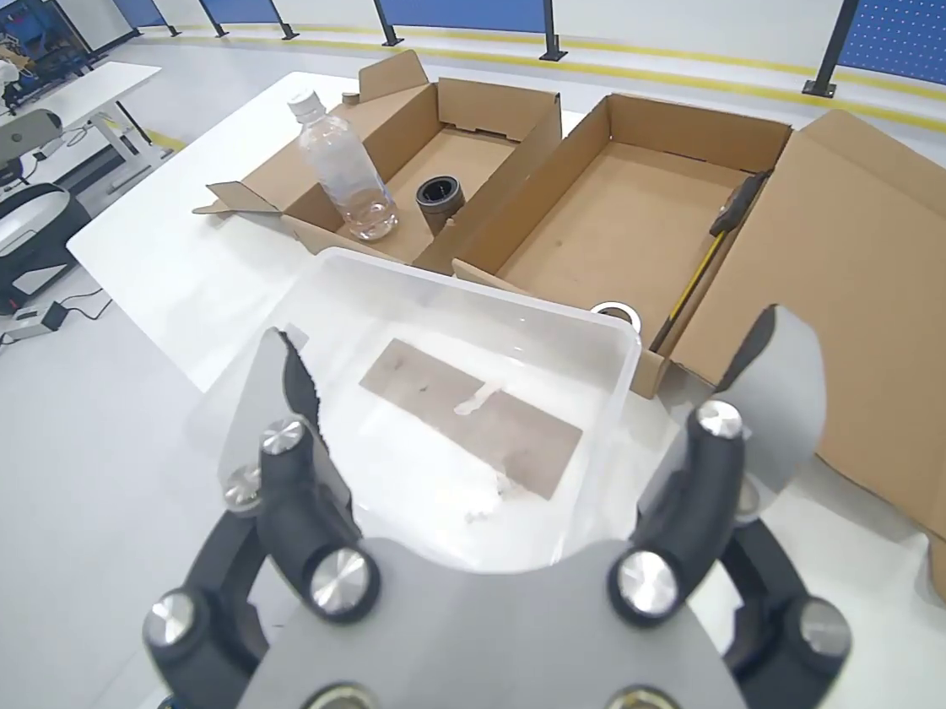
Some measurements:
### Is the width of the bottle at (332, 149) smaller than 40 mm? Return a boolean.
False

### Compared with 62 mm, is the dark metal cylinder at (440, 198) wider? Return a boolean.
False

